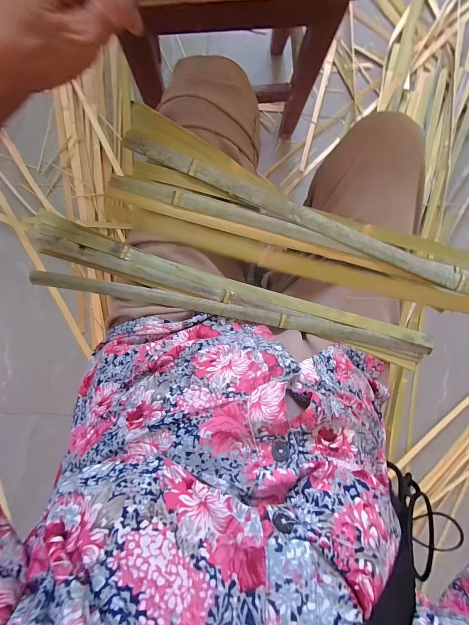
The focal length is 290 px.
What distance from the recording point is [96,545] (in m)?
0.16

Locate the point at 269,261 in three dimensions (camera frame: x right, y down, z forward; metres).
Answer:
(0.036, -0.051, 0.288)

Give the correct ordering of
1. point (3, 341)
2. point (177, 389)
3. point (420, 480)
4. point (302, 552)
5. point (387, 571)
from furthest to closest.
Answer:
point (420, 480)
point (3, 341)
point (177, 389)
point (387, 571)
point (302, 552)

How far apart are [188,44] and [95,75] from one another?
229 millimetres

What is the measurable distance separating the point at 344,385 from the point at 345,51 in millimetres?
825

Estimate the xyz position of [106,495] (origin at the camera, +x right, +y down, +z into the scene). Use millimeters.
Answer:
(-78, 111, 173)

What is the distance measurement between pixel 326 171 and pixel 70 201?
62.1 cm

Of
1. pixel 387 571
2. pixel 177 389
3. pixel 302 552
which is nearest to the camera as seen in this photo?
pixel 302 552

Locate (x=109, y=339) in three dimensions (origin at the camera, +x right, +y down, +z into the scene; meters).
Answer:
(-0.140, 0.031, 0.321)

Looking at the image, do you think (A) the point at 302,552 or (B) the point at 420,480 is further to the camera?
(B) the point at 420,480

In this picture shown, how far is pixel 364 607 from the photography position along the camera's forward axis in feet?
0.51

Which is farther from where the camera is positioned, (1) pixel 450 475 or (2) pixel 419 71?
(1) pixel 450 475

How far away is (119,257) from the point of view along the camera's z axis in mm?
300

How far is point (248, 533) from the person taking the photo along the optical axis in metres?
0.16

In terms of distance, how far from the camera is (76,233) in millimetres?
297

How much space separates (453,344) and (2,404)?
120.3cm

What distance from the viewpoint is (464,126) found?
70.8 centimetres

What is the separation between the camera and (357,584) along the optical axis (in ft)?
0.51

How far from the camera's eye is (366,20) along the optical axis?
2.250 feet

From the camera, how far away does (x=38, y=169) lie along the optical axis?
0.69m

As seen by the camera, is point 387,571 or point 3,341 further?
point 3,341

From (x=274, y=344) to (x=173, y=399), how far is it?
0.349ft

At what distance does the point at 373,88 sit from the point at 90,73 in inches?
26.68
